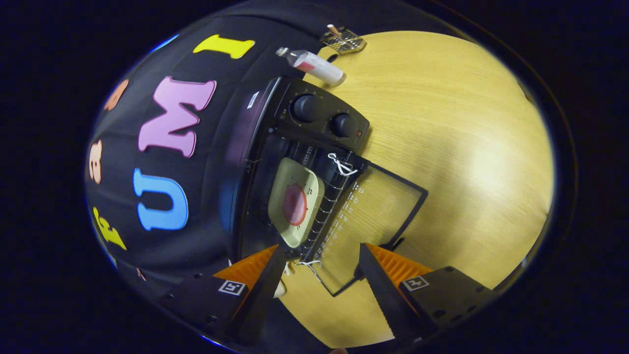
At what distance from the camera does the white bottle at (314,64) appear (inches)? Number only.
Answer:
10.3
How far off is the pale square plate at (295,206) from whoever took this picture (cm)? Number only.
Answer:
27.6
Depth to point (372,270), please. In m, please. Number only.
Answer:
0.101
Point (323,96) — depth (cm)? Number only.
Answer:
17.2
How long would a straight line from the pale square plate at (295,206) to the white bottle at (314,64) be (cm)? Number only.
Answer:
35.3
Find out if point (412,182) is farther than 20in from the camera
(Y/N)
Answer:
N
